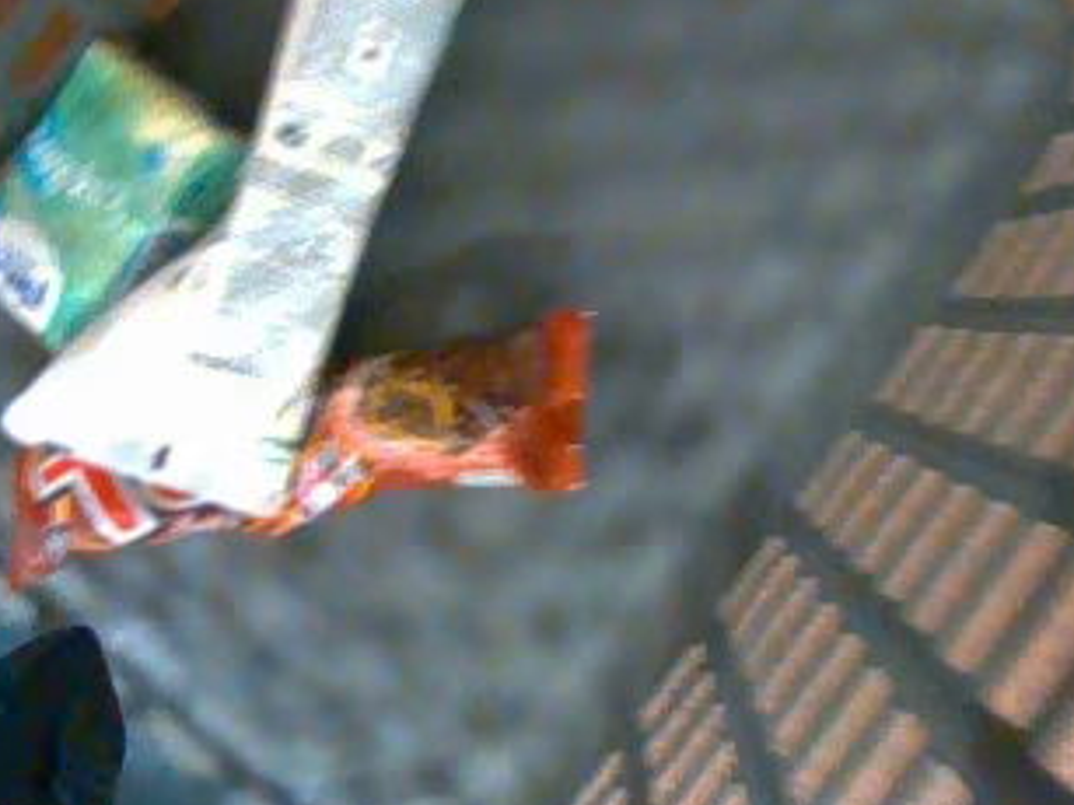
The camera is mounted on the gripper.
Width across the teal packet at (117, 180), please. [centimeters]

Around 5.1 cm across.

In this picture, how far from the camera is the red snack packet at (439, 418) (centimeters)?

Close to 30.5 cm.

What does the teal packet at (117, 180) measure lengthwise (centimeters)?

It measures roughly 7.4 cm.

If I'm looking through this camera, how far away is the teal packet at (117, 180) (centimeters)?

Roughly 29.6 cm from the viewpoint.

